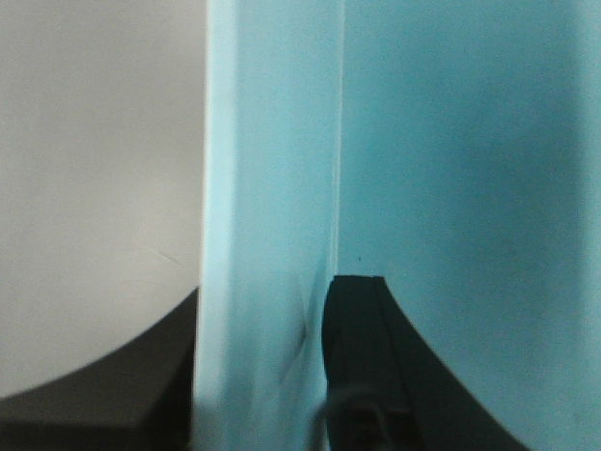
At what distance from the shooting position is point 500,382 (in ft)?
0.649

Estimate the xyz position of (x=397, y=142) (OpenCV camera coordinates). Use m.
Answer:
(0.042, -0.036, 0.205)

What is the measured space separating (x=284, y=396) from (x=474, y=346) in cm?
11.9

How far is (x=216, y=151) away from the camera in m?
0.082

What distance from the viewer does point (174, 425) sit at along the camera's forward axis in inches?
2.78

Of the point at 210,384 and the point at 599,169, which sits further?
the point at 599,169

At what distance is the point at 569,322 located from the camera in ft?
0.622

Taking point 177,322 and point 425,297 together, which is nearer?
point 177,322

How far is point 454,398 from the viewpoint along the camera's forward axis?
0.074 m

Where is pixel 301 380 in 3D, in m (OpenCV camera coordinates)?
(0.000, 0.038, 0.121)

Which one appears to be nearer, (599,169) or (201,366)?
(201,366)

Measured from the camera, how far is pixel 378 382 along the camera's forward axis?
76mm

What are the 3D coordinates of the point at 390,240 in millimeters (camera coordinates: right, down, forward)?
(39, 7, 208)

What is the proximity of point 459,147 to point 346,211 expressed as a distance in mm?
54

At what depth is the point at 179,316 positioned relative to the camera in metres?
0.090

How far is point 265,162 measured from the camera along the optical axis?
0.338 feet

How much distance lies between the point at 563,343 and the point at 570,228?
45 millimetres

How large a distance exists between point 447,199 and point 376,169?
0.105 ft

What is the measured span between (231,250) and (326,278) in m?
0.106

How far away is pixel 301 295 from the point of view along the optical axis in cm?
12.1

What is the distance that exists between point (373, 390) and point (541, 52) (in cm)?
16.9
